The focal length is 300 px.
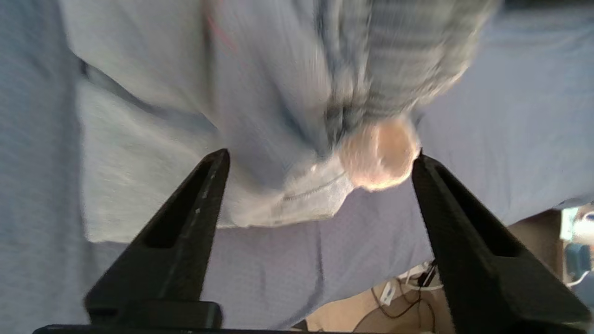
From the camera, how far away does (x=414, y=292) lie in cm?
135.9

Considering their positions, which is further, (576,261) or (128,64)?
(576,261)

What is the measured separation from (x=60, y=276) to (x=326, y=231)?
21.6 cm

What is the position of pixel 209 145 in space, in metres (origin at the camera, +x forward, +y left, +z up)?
(0.176, 0.051, 0.014)

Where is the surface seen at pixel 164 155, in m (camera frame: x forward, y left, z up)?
(0.174, 0.077, 0.008)

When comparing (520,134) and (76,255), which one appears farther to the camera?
(520,134)

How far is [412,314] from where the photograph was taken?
1.356 meters

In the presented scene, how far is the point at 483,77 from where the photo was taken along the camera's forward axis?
1.582 ft

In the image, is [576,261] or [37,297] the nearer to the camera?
[37,297]

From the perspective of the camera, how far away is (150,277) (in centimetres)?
6.7

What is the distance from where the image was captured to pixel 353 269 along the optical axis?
0.342 metres

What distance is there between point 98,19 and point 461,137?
460mm

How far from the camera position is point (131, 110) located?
6.69 inches

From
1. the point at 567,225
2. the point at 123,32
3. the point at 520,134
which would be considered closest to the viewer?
the point at 123,32

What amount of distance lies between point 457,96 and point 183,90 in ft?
1.347

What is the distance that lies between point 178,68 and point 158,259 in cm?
11.5

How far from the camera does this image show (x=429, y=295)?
1.402 meters

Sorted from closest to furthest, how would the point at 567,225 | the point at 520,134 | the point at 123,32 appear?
1. the point at 123,32
2. the point at 520,134
3. the point at 567,225

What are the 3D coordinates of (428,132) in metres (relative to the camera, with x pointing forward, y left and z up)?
(0.399, -0.173, 0.049)

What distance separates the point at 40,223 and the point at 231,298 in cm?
15.1

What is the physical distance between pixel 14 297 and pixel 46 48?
0.492ft

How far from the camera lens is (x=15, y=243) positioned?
0.583 ft

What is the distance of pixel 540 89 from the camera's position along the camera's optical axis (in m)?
0.603
